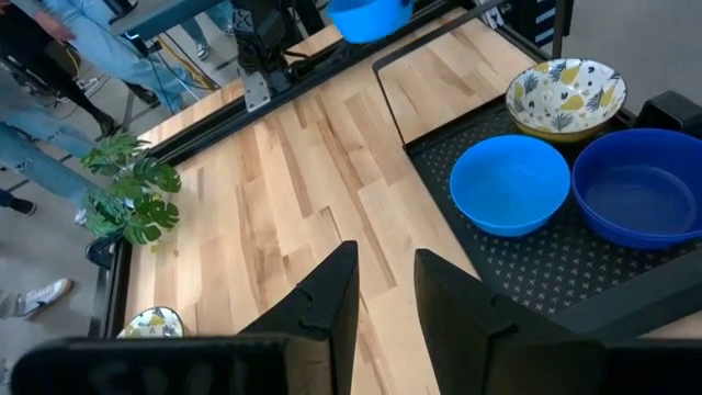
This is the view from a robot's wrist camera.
**Question:** Which half of the photo, right or left, would you crop off to get rid of the cream pear-print bowl at (566,93)?
**Answer:** right

**Question:** Is the cream pear-print bowl at (566,93)'s pixel x-coordinate greater than half the image width?
**Answer:** yes

